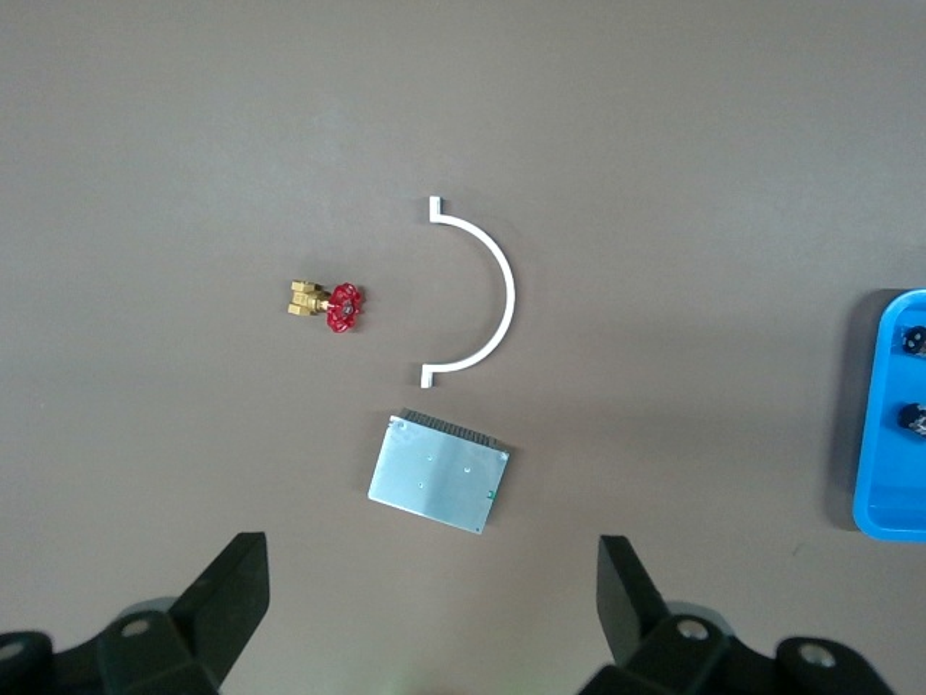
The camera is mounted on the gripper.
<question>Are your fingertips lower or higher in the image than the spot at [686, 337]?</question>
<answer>In the image, the fingertips appear lower than the spot at [686, 337].</answer>
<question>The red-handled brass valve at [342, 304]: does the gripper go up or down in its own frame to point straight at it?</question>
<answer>The gripper should go up.</answer>
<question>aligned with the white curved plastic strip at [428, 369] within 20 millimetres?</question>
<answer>No.</answer>
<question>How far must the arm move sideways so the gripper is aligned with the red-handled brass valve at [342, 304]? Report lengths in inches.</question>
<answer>It comes to 4.6 inches left.</answer>
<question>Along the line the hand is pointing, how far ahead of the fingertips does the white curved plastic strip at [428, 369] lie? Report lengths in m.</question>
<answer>0.426 metres more.</answer>
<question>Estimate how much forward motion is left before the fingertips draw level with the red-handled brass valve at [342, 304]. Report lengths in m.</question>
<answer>I'd say 0.410 metres.</answer>
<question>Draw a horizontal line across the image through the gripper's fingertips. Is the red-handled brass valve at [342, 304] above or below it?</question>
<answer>The red-handled brass valve at [342, 304] appears above the gripper's fingertips in the image.</answer>
